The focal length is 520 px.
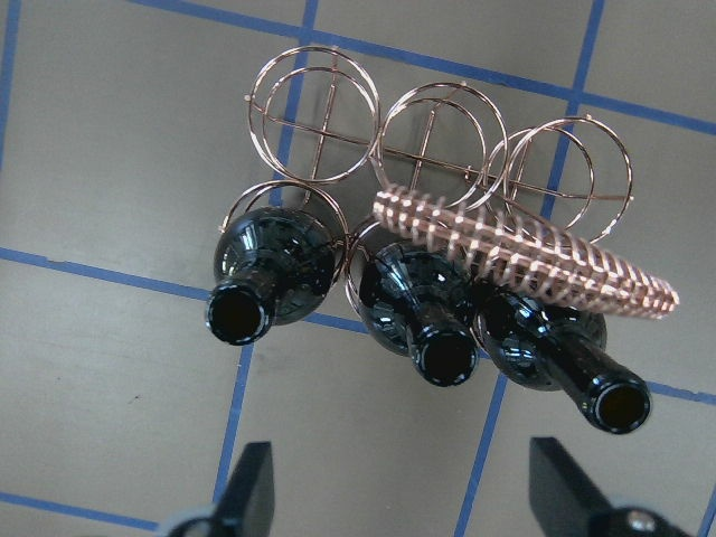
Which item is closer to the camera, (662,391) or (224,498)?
(224,498)

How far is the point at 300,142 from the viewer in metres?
0.448

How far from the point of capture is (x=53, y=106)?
441 mm

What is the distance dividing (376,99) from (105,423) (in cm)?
38.7

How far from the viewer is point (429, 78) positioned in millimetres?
441

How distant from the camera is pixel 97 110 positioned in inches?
17.41

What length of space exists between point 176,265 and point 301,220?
0.215 m

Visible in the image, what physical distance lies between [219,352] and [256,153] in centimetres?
18.4

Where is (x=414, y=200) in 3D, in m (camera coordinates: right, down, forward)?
(0.014, -0.018, 0.146)

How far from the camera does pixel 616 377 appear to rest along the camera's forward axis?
207 mm

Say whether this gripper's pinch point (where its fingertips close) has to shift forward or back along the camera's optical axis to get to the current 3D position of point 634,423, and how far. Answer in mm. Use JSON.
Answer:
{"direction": "forward", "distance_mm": 49}

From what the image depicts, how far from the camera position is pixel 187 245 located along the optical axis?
0.461 metres

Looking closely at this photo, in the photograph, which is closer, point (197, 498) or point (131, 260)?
point (131, 260)

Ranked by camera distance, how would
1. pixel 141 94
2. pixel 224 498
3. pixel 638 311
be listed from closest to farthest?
pixel 224 498, pixel 638 311, pixel 141 94

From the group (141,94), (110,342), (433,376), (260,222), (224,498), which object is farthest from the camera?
(110,342)

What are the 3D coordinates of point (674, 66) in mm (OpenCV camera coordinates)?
(265, -170, 441)

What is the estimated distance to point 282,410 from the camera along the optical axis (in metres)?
0.486

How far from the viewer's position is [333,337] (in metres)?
0.476

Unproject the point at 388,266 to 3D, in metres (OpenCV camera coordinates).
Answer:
(0.014, 0.001, 0.296)

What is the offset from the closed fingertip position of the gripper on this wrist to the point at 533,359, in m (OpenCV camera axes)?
(0.080, -0.009, 0.120)

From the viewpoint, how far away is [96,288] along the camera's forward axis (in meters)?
0.466

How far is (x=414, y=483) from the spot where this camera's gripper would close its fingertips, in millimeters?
373

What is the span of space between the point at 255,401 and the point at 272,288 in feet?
0.958

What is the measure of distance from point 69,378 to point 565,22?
1.781 ft

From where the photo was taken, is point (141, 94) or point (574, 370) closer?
point (574, 370)

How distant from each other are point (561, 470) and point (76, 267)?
457mm

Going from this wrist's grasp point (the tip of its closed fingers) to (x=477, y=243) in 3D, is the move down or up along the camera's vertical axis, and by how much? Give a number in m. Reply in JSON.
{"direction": "up", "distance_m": 0.066}
